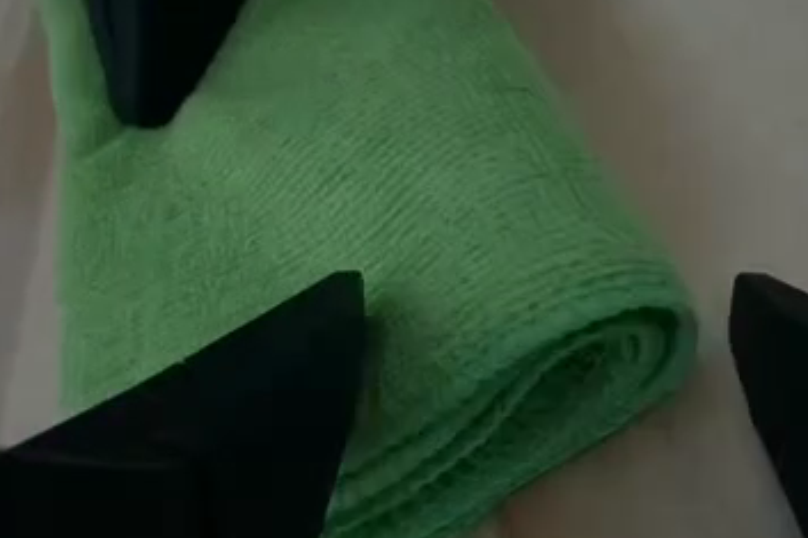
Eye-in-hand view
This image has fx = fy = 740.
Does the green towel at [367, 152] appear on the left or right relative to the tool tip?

left

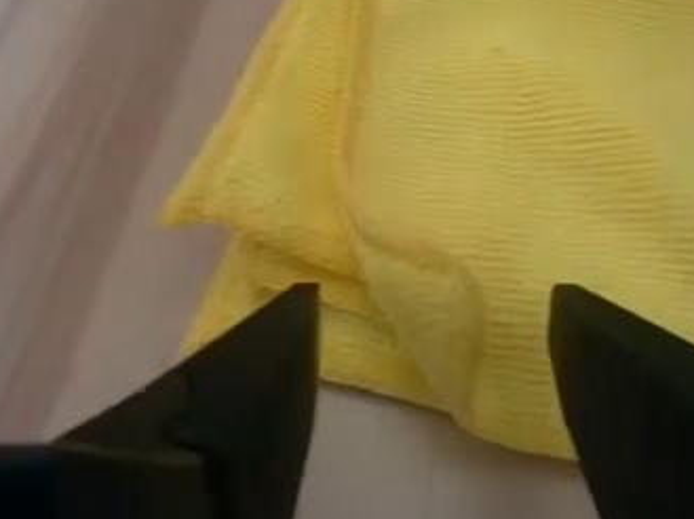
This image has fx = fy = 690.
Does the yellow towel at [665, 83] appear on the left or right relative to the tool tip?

right

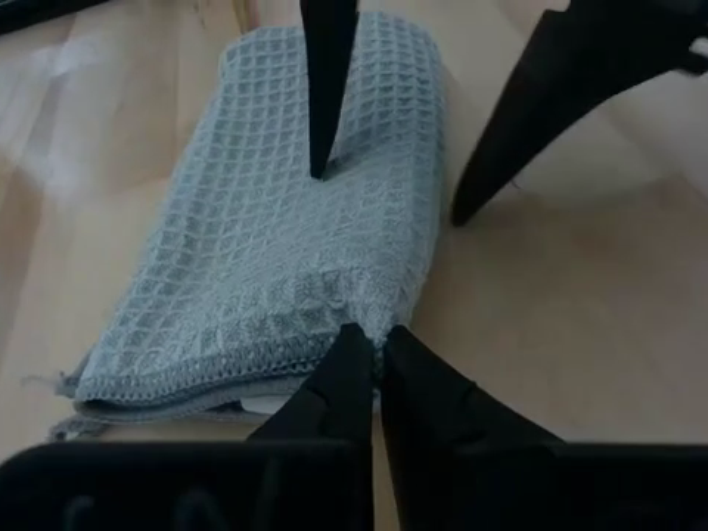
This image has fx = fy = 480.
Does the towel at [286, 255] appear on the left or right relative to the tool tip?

left

